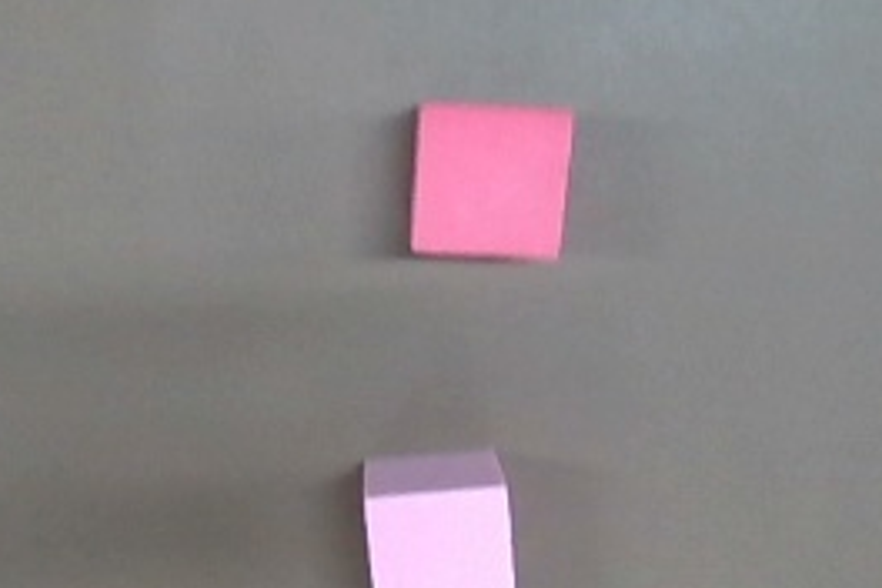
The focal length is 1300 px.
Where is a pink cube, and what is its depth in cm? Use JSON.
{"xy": [432, 506], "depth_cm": 54.3}
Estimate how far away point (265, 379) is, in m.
0.597
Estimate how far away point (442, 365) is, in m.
0.590
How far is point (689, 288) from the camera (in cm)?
57.6
